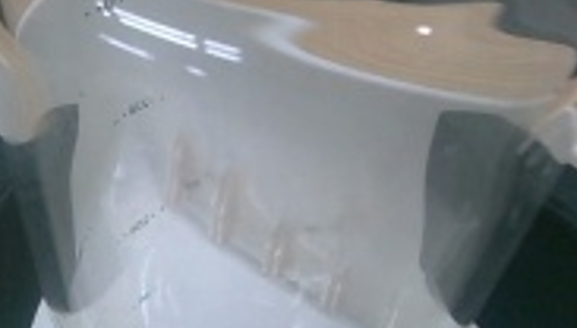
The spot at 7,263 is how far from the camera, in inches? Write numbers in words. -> three inches
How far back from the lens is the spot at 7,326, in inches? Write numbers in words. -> three inches
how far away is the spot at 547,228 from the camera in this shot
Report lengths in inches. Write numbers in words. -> three inches
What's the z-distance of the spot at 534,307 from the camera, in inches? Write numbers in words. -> four inches
